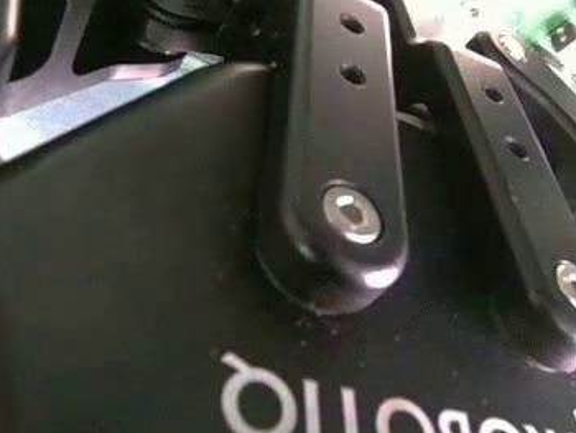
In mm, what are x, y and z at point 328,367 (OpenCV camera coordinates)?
(4, 15, 67)

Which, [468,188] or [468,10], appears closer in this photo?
[468,188]

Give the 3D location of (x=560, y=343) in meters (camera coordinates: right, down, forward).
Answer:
(0.032, 0.015, 0.077)

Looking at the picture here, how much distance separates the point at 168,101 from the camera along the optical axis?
8.3cm

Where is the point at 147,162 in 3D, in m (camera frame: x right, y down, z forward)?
(-0.016, -0.006, 0.075)

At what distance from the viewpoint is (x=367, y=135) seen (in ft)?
0.27

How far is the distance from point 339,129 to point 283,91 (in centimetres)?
1.0

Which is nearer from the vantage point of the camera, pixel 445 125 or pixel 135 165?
pixel 135 165

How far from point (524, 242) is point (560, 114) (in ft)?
0.16

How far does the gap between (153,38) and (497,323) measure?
0.251 feet

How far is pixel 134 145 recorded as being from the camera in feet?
0.25

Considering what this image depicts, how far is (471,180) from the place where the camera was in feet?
0.31

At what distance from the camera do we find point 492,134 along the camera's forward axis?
0.317 feet

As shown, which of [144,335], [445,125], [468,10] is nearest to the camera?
[144,335]

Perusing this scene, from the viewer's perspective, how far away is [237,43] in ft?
0.40

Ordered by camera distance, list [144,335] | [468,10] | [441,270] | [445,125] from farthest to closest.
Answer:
[468,10], [445,125], [441,270], [144,335]

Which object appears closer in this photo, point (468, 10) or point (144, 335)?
point (144, 335)

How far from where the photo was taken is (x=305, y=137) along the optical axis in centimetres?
7.7

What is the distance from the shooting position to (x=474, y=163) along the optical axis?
3.69 inches

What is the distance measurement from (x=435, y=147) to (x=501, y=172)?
14 millimetres

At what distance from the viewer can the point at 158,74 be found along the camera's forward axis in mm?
121

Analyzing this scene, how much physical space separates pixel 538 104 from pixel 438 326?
0.06 m

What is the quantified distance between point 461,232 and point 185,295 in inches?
1.68
